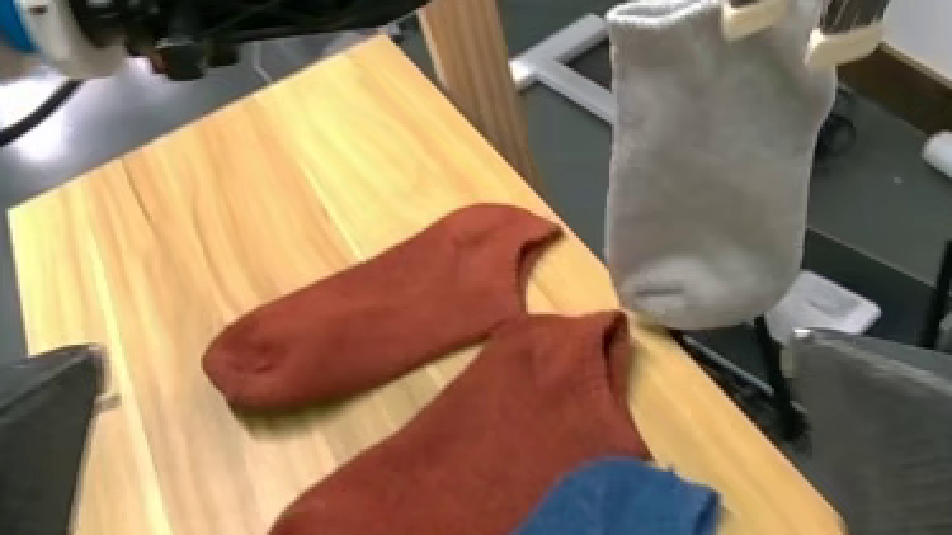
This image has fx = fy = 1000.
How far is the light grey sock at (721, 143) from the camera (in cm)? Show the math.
Physical size: about 7.1 cm
Edge pixels: (616, 142), (814, 145)
Size in the image = sqrt((814 - 616)^2 + (145 - 142)^2) = 198 px
Distance = focal length * physical size / size in the image = 1000 * 7.1 / 198 = 35.9 cm
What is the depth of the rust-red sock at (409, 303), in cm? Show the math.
Physical size: about 18.9 cm
Edge pixels: (225, 394), (560, 229)
Size in the image = sqrt((560 - 225)^2 + (394 - 229)^2) = 373 px
Distance = focal length * physical size / size in the image = 1000 * 18.9 / 373 = 50.7 cm
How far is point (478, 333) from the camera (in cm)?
47.7
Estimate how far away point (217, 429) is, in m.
0.490
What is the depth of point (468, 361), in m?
0.472
